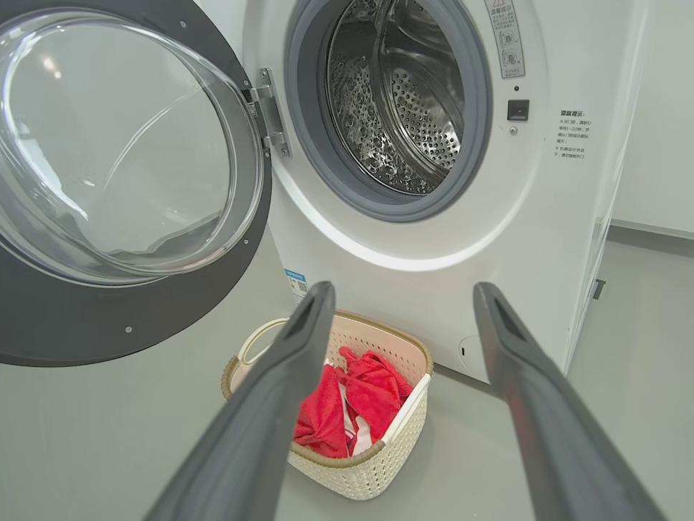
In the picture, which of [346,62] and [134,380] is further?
[134,380]

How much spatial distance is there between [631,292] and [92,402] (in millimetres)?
1170

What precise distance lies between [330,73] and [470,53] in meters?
0.247

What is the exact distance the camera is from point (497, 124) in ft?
1.232

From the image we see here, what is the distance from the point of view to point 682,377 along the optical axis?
53.6 cm

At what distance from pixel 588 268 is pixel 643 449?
11.54 inches

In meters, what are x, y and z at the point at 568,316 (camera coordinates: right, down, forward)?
(0.275, 0.070, 0.416)

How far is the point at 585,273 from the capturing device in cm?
40.5

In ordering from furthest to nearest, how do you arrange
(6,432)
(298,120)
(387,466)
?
(6,432) → (298,120) → (387,466)

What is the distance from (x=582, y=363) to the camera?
1.978 ft

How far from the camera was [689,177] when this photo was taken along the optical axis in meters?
0.729

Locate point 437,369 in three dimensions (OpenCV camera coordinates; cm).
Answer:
(16.8, 20.3, 65.2)

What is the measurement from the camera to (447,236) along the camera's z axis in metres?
0.498

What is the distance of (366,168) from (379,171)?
0.030m

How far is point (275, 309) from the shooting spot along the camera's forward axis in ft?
3.019

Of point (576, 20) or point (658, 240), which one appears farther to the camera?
point (658, 240)

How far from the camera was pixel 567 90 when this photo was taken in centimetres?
30.4

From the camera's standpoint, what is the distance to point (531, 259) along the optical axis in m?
0.410

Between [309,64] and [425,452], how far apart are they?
23.53 inches

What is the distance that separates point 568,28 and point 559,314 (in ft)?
1.031

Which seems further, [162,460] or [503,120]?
[162,460]

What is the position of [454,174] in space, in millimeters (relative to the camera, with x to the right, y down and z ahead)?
(135, -110, 440)

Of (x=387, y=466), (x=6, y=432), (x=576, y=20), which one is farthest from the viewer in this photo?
(x=6, y=432)
